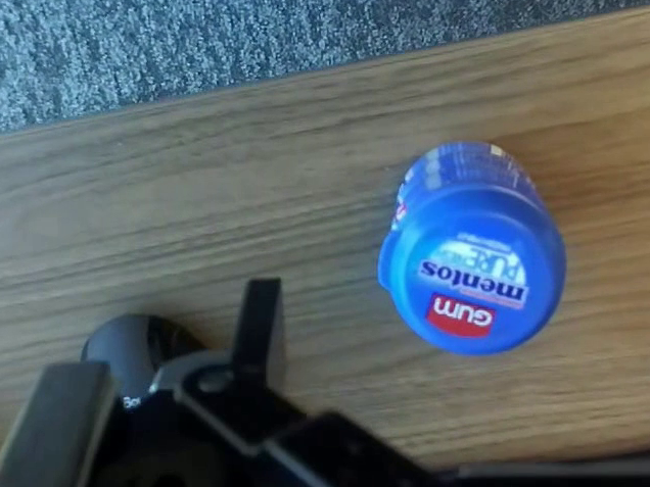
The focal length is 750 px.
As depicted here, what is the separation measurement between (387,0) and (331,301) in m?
0.75

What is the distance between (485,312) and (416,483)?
0.477ft

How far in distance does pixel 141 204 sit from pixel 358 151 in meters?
0.10

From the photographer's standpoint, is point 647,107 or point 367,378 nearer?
point 647,107

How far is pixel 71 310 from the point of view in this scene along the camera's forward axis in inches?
14.52

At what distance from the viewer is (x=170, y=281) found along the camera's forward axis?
0.36 m

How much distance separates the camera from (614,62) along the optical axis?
29.4 centimetres

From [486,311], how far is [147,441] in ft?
0.45

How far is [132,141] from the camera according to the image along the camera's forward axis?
33.8 cm

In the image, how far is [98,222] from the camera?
1.156 ft

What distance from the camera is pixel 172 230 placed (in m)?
0.35

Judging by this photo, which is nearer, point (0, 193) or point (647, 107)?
point (647, 107)

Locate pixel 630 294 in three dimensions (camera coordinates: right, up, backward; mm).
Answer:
(133, -22, -322)

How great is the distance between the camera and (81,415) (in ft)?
0.34

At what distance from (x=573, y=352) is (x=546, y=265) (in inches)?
5.15

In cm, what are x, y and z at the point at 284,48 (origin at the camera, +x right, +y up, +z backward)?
(-5.6, 27.3, -104.4)

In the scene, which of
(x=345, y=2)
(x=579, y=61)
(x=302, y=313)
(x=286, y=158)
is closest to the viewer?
(x=579, y=61)

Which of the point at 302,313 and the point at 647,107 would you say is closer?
the point at 647,107

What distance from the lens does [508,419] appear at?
13.76 inches

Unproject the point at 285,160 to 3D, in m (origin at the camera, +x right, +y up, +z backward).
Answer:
(-0.017, 0.036, -0.329)

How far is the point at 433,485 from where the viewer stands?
0.09m

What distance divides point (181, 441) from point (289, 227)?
229 millimetres

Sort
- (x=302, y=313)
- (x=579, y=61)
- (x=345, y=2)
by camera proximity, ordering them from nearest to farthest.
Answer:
(x=579, y=61), (x=302, y=313), (x=345, y=2)
